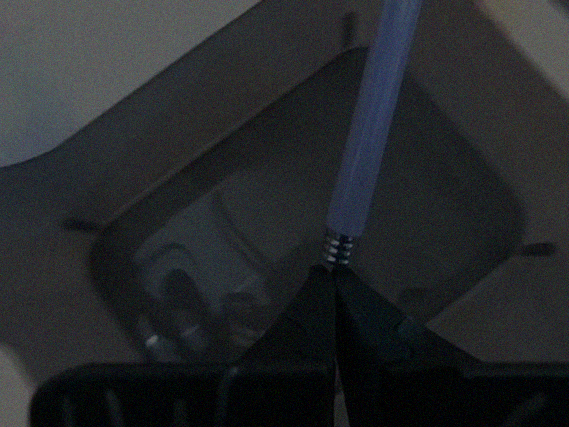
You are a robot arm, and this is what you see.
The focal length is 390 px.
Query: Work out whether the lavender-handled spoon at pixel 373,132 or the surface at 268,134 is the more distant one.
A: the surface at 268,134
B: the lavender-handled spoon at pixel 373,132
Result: A
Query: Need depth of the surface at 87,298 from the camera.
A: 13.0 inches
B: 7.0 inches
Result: B
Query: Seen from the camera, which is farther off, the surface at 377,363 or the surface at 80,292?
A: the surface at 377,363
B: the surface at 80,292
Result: B
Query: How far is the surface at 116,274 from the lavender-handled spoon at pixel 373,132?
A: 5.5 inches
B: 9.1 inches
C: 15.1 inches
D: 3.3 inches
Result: A
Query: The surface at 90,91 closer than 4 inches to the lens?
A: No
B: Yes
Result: A
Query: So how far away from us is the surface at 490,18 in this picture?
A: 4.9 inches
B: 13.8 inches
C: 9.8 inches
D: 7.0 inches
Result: D
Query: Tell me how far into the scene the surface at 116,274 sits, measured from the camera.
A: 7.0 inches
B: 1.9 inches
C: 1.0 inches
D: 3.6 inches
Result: A
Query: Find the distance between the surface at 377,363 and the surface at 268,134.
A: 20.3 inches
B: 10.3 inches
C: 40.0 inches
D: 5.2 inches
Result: D
